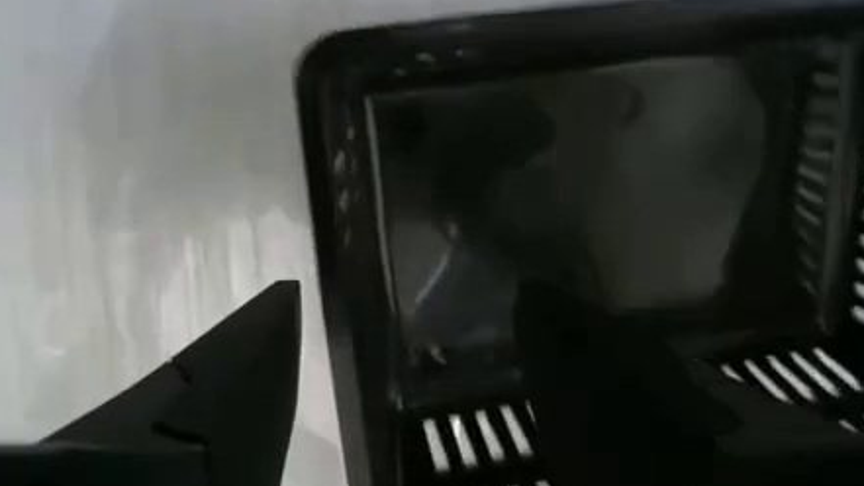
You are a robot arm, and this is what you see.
From the wrist camera, does the black basket at (x=835, y=314) show up left or right of the gripper? right
Along the approach direction, how far must the gripper still advance to reach the black basket at (x=835, y=314) (centimetres)? Just the number. 6.4
